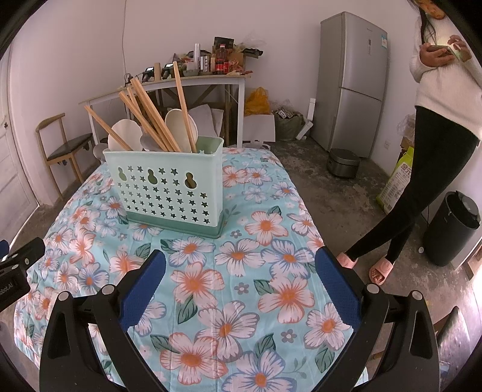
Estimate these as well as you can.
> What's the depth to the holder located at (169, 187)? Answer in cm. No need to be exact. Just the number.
24
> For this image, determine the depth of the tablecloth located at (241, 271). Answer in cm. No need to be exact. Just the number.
23
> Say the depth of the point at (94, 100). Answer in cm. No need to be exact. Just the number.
85
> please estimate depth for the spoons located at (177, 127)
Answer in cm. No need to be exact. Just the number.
23
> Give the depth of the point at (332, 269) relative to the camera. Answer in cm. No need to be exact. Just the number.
8
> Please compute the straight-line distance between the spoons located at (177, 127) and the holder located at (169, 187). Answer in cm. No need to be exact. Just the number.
8
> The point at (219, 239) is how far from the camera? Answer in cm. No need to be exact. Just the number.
28
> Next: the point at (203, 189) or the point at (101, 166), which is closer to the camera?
point at (203, 189)
